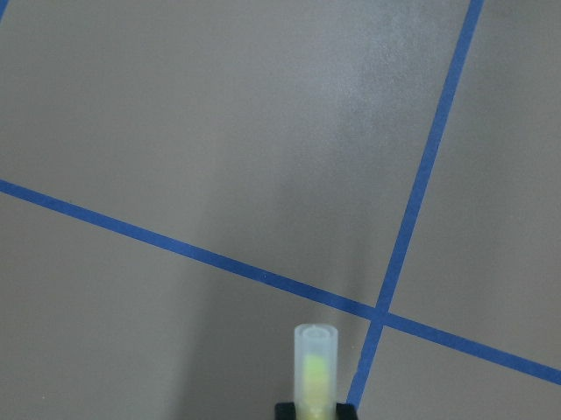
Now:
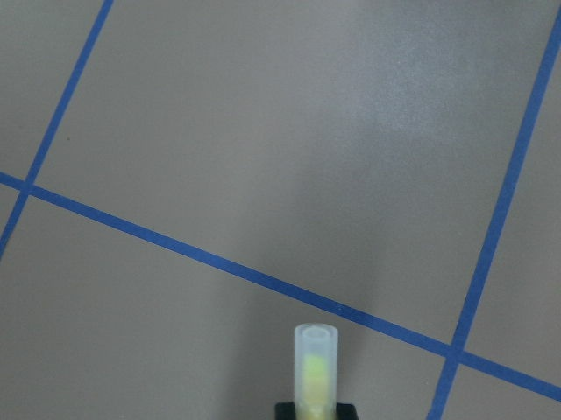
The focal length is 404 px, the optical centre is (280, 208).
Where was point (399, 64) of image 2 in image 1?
[323, 23]
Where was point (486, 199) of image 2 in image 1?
[410, 160]
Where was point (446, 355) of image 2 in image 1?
[371, 318]
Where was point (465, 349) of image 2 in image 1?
[389, 311]
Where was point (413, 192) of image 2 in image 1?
[337, 155]
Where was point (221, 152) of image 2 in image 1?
[141, 118]
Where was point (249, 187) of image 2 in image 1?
[171, 154]
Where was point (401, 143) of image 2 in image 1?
[325, 104]
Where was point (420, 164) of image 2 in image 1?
[344, 126]
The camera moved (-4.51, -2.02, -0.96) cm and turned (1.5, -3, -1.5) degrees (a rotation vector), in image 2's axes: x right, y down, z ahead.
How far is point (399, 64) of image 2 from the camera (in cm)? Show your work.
Same point in image 1: (323, 23)
Lens distortion: small
With the camera's turn undone = (323, 23) rotated by (-1.5, 3, 1.5) degrees = (349, 36)
Disparity in x = 349 - 399 = -50 px
Pixels from centre = 349 - 280 = 69 px
Depth = (focal length * move right - pixels from centre * move ahead) / disparity = (404 * (-4.51) - 69 * (-0.96)) / (-50) = (-1822.04 - (-66.24)) / (-50) = -1755.8 / (-50) = 35.1 cm
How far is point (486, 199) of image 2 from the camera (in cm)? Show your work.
Same point in image 1: (410, 160)
Lens distortion: small
With the camera's turn undone = (410, 160) rotated by (-1.5, 3, 1.5) degrees = (434, 174)
Disparity in x = 434 - 486 = -52 px
Pixels from centre = 434 - 280 = 154 px
Depth = (focal length * move right - pixels from centre * move ahead) / disparity = (404 * (-4.51) - 154 * (-0.96)) / (-52) = (-1822.04 - (-147.84)) / (-52) = -1674.2 / (-52) = 32.2 cm
